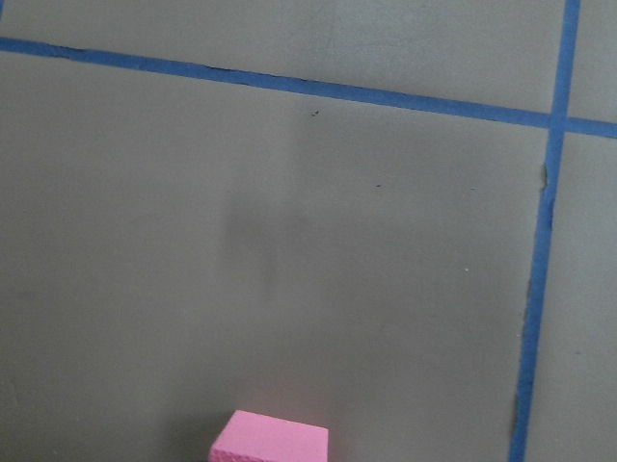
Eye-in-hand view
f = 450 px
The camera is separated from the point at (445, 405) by 28.4 centimetres.
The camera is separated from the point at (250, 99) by 30.7 centimetres.
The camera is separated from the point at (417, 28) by 30.5 centimetres.
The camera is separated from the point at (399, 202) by 29.6 centimetres.
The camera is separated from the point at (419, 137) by 29.9 centimetres.
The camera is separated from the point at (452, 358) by 28.6 centimetres.
